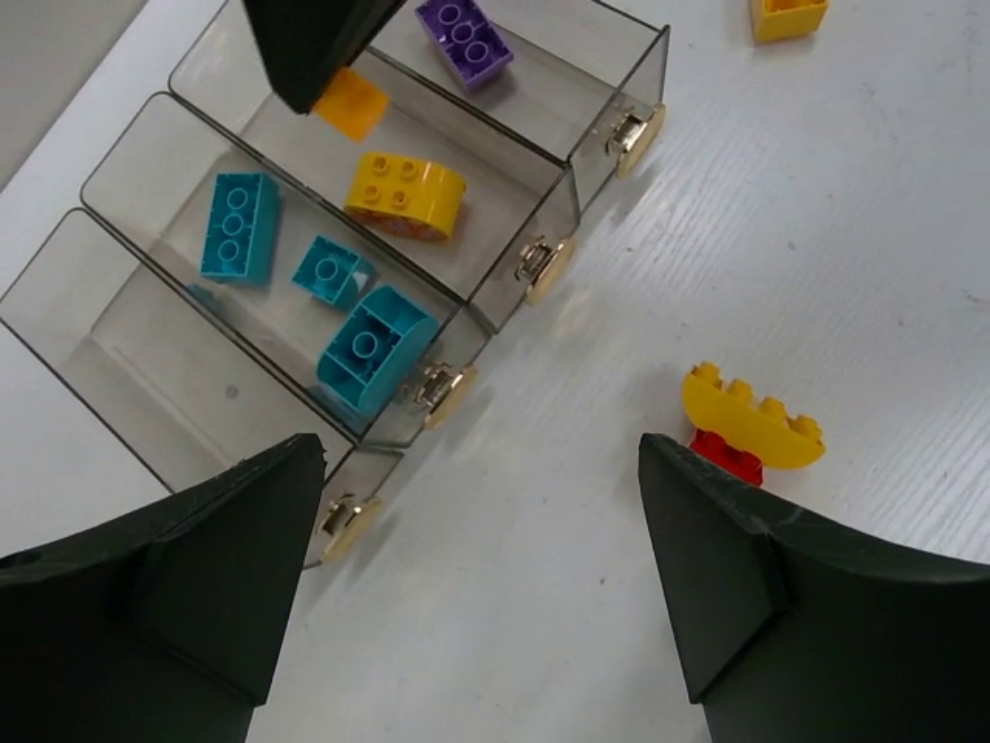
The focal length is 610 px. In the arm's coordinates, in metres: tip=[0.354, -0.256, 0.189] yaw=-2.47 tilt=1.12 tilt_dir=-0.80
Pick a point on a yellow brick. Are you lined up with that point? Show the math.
Yellow brick: pixel (407, 195)
Going straight down, the gripper lands at: (560, 481)
Gap right in the image ≈ -0.067 m
Gap up in the image ≈ 0.143 m
Image right, in the arm's axes = (cos(yaw), sin(yaw)) = (cos(-2.47), sin(-2.47)) = (-0.783, -0.622)
Image up, in the arm's axes = (-sin(yaw), cos(yaw)) = (0.622, -0.783)
Move = gap right × image right + gap up × image up = -0.067 × (-0.783, -0.622) + 0.143 × (0.622, -0.783) = (0.141, -0.070) m
Goal = tip + move = (0.354, -0.256) + (0.141, -0.070) = (0.495, -0.326) m
Distance to move = √(0.141² + (-0.070)²) = 0.157 m
Lined up (within 0.02 m)? 0.157 ≥ 0.02, so no
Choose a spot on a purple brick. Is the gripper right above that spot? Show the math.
Purple brick: pixel (466, 34)
Going straight down, the gripper lands at: (560, 481)
Gap right in the image ≈ -0.043 m
Gap up in the image ≈ 0.255 m
Image right, in the arm's axes = (cos(yaw), sin(yaw)) = (cos(-2.47), sin(-2.47)) = (-0.783, -0.622)
Image up, in the arm's axes = (-sin(yaw), cos(yaw)) = (0.622, -0.783)
Move = gap right × image right + gap up × image up = -0.043 × (-0.783, -0.622) + 0.255 × (0.622, -0.783) = (0.192, -0.173) m
Goal = tip + move = (0.354, -0.256) + (0.192, -0.173) = (0.546, -0.429) m
Distance to move = √(0.192² + (-0.173)²) = 0.258 m
Lined up (within 0.02 m)? 0.258 ≥ 0.02, so no
